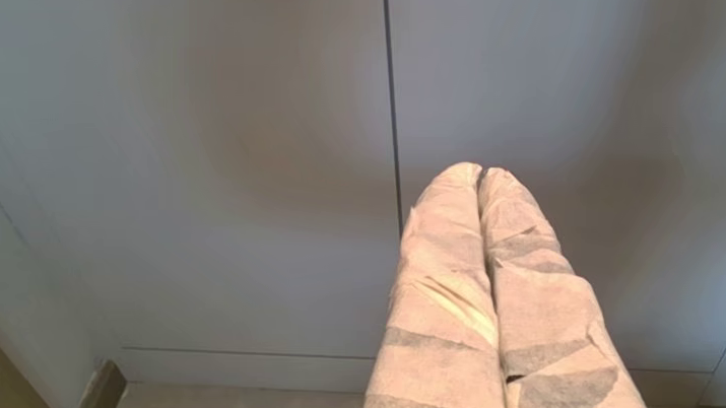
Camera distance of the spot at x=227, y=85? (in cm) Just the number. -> 70.2
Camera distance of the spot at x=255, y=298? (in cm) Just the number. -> 96.5
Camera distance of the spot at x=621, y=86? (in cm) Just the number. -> 64.2
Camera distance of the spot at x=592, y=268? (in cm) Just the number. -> 83.1
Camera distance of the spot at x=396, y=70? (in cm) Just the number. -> 66.5
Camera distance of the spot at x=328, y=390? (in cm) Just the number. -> 113.1
